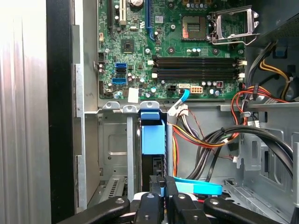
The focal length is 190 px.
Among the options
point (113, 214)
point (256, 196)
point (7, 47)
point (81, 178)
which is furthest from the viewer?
point (7, 47)

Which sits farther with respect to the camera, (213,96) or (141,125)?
(213,96)

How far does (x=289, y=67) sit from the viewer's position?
328 mm

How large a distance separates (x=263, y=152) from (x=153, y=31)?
285 millimetres

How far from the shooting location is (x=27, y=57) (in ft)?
1.043

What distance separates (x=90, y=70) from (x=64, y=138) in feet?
0.457

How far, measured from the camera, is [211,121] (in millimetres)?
327

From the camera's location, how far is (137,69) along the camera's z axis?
30.6 centimetres

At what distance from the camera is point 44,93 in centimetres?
32.1

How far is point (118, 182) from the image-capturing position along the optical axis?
29.4 cm

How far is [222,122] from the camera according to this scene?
0.328 m

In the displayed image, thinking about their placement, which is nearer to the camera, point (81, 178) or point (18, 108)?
point (81, 178)

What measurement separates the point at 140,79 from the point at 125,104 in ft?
0.163

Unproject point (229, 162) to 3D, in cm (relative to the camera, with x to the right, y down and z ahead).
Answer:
(14.4, 8.7, 33.1)

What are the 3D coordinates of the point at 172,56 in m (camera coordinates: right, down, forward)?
(0.038, -0.097, 0.309)

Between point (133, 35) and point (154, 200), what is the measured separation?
26.8 centimetres

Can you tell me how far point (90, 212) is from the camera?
9.5cm

